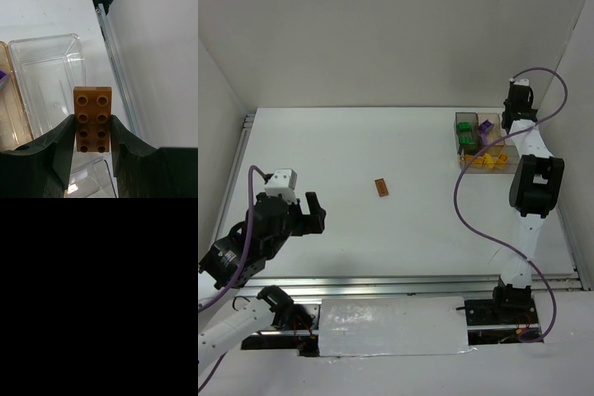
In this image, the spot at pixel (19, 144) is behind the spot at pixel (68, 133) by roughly 0.111 m.
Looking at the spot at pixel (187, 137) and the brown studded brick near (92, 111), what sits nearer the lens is the brown studded brick near (92, 111).
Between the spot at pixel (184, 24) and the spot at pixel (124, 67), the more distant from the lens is the spot at pixel (124, 67).
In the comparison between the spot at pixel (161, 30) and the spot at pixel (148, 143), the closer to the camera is the spot at pixel (161, 30).
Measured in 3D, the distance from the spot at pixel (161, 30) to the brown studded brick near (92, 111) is 0.172 m.
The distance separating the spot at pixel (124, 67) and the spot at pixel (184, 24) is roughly 0.143 m.
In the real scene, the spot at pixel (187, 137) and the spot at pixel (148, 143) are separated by 0.094 m, point to point.
